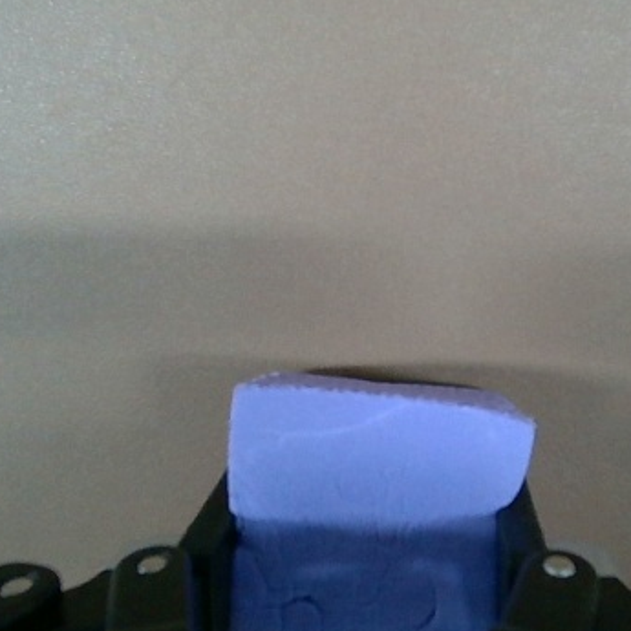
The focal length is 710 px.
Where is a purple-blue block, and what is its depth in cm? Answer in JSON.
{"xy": [370, 487], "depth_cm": 12.8}
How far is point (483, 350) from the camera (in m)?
0.191
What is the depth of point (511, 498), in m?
0.140
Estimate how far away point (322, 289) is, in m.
0.191
